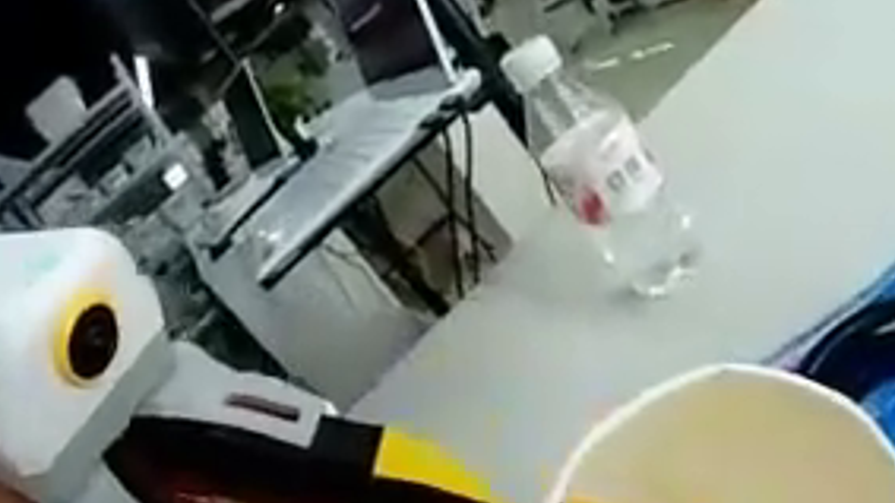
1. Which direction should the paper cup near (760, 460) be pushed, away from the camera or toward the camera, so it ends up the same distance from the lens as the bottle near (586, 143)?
away from the camera
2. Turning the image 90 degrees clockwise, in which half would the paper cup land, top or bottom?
bottom
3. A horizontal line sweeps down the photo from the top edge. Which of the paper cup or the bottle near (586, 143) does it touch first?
the bottle
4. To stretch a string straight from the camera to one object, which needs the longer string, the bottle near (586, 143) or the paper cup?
the bottle
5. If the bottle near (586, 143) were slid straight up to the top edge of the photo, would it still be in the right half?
yes
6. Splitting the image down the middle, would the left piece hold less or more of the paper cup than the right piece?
less
